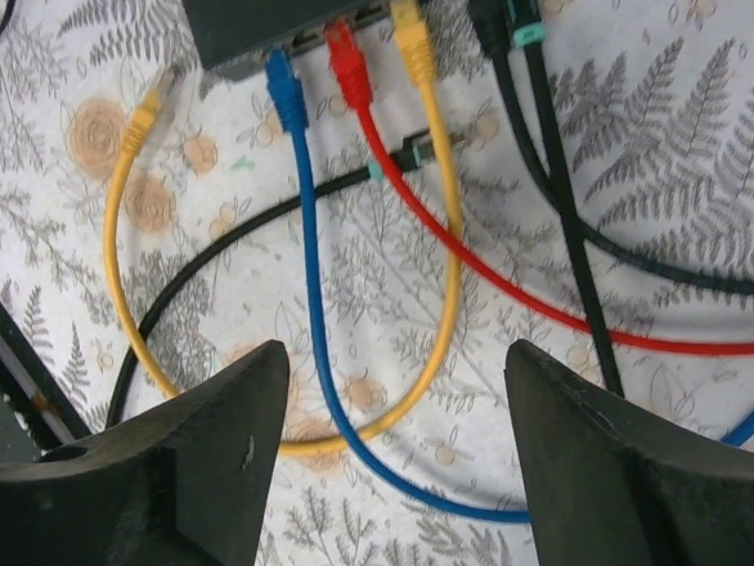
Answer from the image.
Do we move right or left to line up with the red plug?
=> Left
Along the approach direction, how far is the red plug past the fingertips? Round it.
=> Roughly 13 cm
